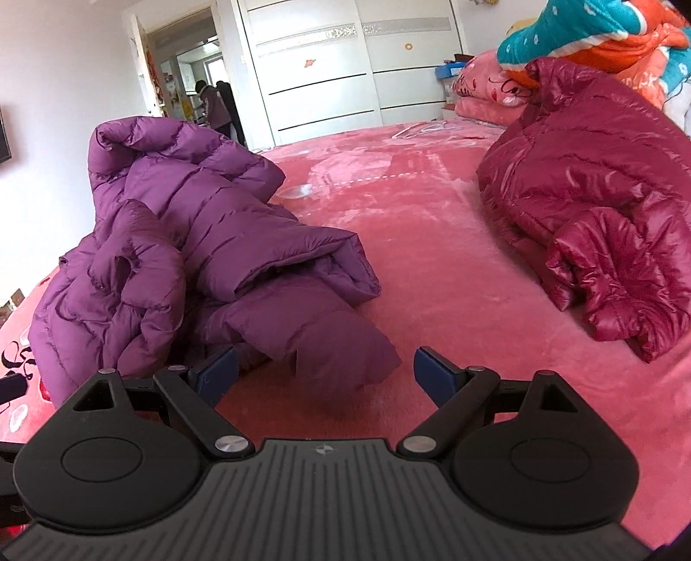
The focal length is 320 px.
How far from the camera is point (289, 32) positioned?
4.983 feet

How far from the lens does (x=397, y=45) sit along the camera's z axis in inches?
62.48

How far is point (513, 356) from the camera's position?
22.3 cm

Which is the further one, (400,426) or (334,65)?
(334,65)

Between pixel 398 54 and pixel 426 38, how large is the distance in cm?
22.8

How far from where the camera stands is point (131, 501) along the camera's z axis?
0.118ft

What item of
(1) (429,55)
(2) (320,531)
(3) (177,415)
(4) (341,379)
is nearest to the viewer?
(2) (320,531)

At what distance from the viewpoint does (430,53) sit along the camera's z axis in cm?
161.1

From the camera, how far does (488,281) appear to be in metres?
0.296

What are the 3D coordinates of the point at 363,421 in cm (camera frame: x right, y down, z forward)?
(1.3, 9.2, 20.4)

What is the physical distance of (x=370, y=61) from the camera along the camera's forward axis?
5.412 ft

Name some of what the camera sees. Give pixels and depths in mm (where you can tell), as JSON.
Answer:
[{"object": "crimson puffer jacket", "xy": [605, 225]}, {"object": "pink plush bed", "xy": [432, 276], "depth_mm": 321}, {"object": "open doorway", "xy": [189, 69]}]

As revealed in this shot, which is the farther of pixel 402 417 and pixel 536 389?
pixel 402 417

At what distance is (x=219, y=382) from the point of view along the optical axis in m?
0.110

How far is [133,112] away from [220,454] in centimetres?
259.4

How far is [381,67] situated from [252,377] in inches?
80.66

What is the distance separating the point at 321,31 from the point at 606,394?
2.166 metres

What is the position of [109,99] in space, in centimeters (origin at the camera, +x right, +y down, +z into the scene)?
(-158.3, -125.8, 144.4)
